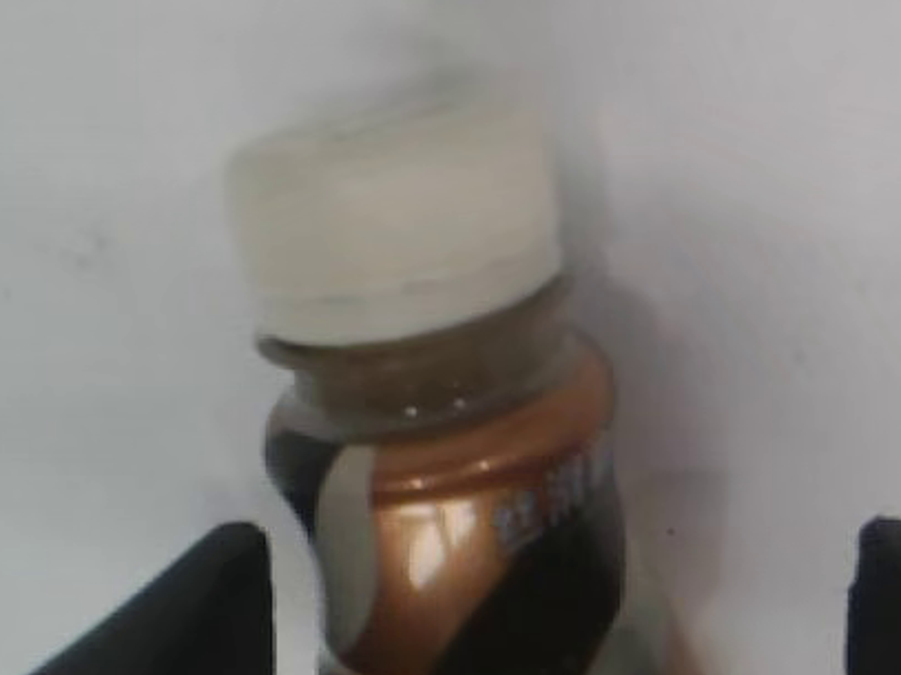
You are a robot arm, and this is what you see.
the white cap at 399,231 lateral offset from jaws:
Left: 1.5 centimeters.
